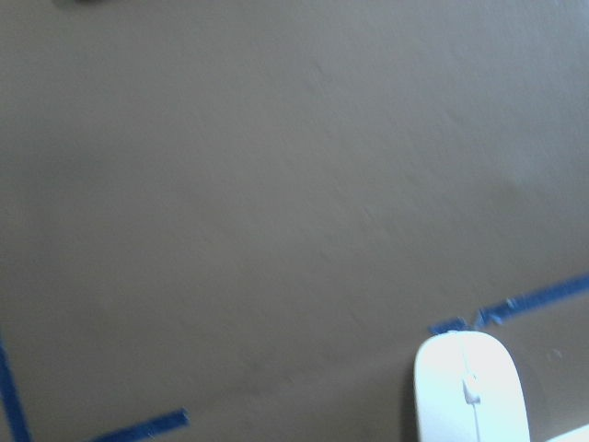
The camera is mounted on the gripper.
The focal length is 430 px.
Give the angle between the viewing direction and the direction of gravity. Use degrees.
2 deg

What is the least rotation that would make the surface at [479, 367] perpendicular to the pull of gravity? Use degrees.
22 deg

